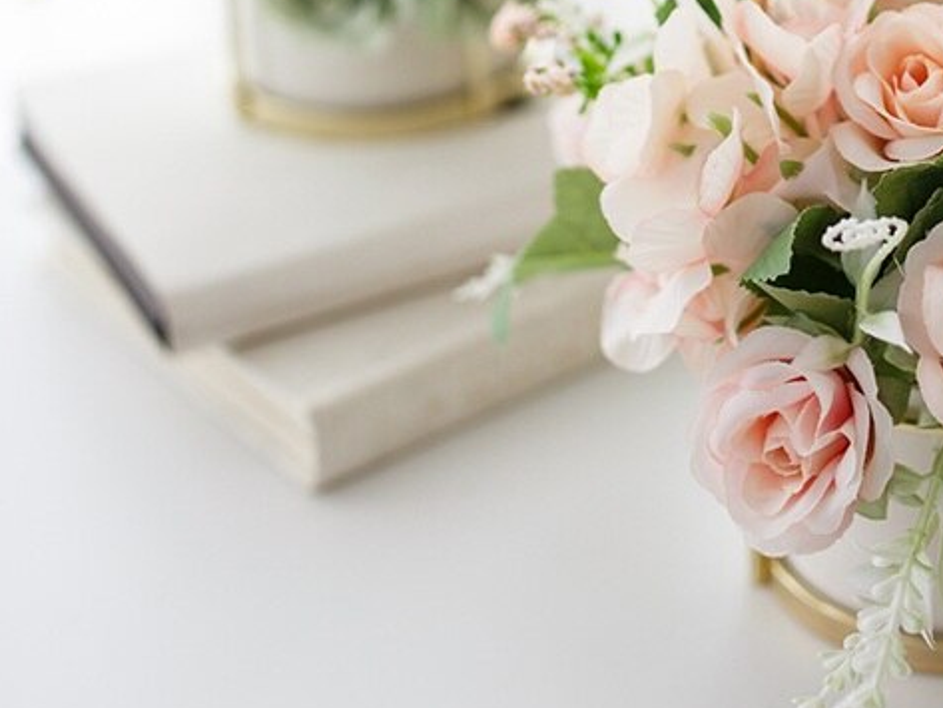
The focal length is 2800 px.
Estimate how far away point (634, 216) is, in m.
0.650
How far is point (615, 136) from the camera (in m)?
0.655
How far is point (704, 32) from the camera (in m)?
0.655
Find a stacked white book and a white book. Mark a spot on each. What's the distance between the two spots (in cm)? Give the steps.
Stacked white book: at (310, 260), depth ≈ 81.1 cm
White book: at (377, 369), depth ≈ 78.4 cm
Gap across the image ≈ 3.7 cm
Depth gap = 81.1 - 78.4 = 2.7 cm
Total distance = √(gap across the image² + depth gap²) = √(3.7² + 2.7²) = 4.6 cm
